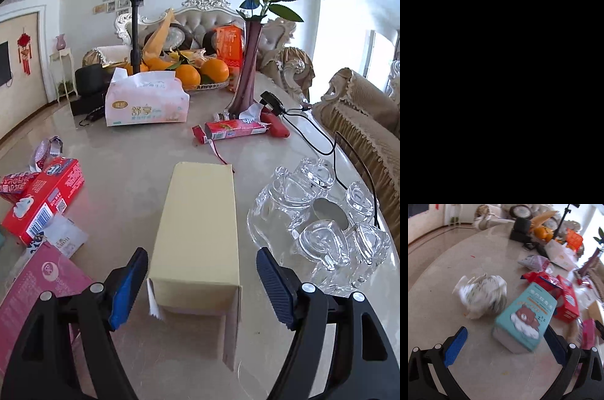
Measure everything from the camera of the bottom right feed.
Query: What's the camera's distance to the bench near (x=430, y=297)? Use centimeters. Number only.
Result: 11.7
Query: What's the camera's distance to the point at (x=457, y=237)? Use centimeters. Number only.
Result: 144.6
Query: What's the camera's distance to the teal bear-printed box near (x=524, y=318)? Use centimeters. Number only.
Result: 8.6
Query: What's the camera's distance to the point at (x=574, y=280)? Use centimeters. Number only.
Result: 29.2
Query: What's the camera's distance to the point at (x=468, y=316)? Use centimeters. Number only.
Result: 12.1
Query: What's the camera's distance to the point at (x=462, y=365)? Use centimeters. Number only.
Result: 8.4
